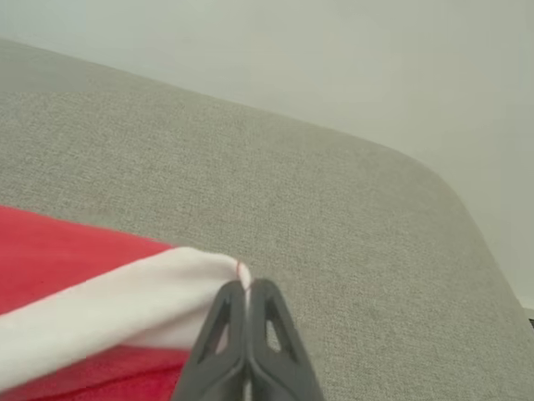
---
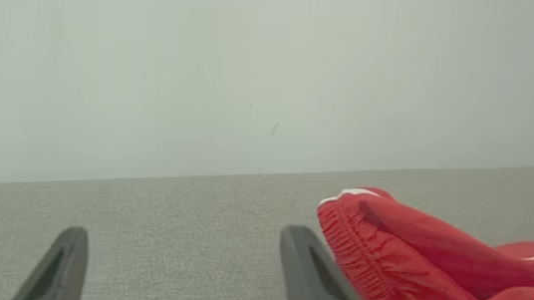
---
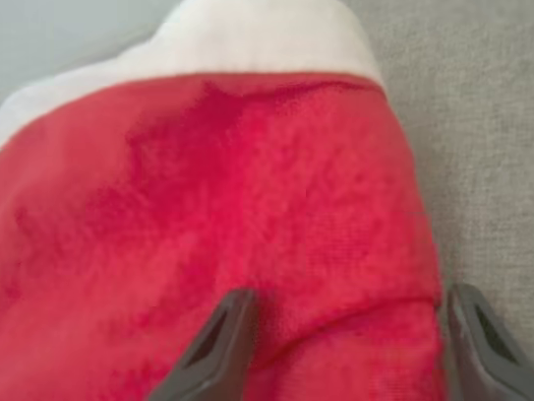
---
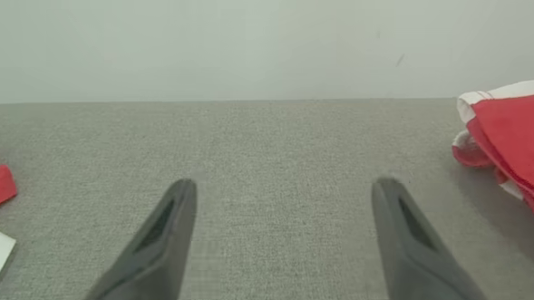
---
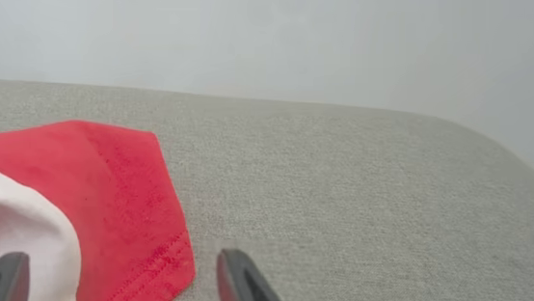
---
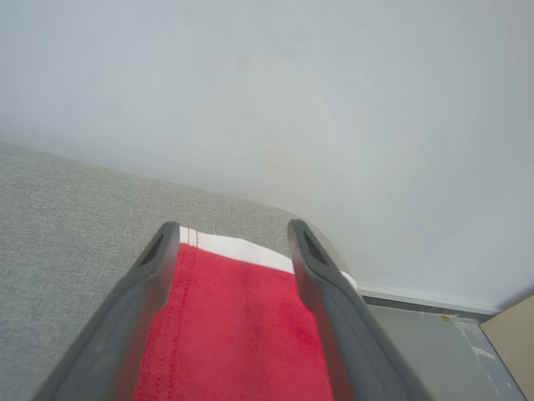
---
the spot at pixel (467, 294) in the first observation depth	29.9cm
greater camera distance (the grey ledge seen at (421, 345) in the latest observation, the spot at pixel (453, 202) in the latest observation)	the grey ledge seen at (421, 345) in the latest observation
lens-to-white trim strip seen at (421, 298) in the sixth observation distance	70.6cm
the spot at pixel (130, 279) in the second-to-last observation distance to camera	18.3cm
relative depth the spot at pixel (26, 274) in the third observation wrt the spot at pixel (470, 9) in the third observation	-2.9cm
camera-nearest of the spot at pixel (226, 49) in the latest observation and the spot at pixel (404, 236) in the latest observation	the spot at pixel (226, 49) in the latest observation
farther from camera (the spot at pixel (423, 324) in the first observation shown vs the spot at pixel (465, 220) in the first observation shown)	the spot at pixel (465, 220) in the first observation shown
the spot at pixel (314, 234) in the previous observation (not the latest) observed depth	26.3cm
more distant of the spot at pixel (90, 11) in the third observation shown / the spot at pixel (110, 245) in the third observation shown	the spot at pixel (90, 11) in the third observation shown
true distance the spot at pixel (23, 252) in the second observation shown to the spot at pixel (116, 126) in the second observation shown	31.2cm
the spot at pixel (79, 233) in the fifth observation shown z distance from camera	16.8cm
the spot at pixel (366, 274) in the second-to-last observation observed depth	24.4cm
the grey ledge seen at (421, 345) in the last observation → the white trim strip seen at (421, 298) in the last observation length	11.8cm
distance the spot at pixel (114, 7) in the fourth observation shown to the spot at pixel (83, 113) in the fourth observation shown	19.5cm
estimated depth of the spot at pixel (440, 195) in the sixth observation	50.1cm
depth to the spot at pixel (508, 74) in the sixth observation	38.7cm
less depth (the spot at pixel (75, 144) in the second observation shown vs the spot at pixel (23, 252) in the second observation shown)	the spot at pixel (23, 252) in the second observation shown
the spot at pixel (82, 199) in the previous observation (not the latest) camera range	17.9cm
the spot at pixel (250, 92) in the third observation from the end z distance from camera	60.9cm
